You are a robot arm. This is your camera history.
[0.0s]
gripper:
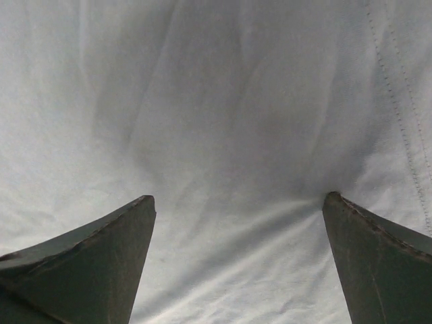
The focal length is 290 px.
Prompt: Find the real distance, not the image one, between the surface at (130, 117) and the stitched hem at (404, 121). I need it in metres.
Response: 0.131

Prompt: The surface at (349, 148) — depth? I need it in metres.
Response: 0.133

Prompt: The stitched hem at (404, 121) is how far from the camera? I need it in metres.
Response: 0.122

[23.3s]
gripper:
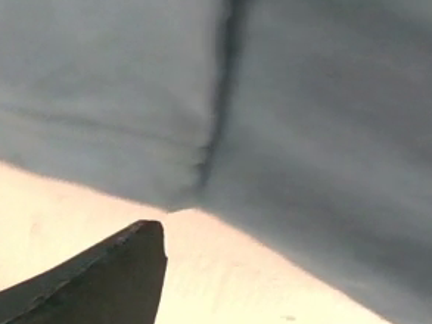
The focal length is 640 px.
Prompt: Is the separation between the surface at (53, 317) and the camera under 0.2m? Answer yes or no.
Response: Yes.

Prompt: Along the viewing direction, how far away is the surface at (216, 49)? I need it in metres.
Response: 0.214

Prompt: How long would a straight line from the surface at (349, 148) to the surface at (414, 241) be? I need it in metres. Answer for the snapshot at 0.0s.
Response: 0.062

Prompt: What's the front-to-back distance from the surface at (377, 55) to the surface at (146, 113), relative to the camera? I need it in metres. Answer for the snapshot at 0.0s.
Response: 0.038

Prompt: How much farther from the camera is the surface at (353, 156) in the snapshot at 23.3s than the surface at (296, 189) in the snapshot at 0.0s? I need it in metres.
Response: 0.051

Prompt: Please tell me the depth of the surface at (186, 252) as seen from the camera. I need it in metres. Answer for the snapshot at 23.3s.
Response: 0.248

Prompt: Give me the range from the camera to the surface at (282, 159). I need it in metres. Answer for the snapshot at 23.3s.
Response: 0.215

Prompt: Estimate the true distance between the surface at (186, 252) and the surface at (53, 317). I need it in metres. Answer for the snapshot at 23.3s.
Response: 0.149

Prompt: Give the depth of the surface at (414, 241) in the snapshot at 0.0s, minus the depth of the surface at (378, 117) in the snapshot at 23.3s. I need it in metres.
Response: -0.114

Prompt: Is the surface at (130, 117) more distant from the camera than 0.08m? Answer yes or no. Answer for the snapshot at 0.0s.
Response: Yes.

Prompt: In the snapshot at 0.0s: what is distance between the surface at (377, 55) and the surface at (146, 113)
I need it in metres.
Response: 0.109

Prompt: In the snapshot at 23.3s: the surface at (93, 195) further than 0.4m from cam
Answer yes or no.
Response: No.

